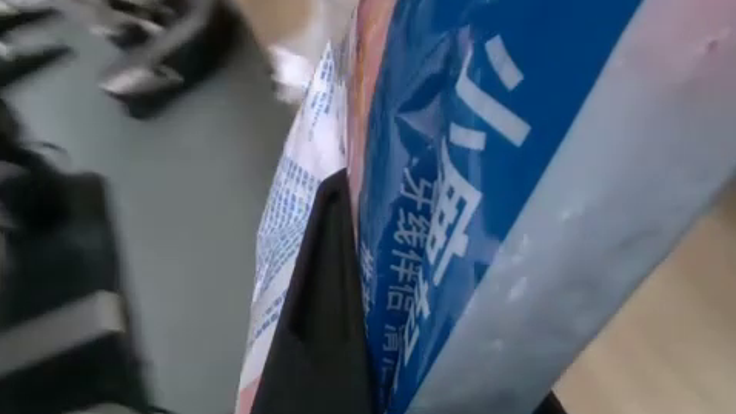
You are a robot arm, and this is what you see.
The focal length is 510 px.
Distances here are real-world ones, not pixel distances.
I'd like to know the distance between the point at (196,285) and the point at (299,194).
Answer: Around 142.5cm.
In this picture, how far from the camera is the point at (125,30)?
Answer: Around 191.5cm.
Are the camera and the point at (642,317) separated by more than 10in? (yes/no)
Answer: Yes.
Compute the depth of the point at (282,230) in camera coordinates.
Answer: Around 14.0cm.
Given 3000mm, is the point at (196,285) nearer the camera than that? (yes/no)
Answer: Yes.
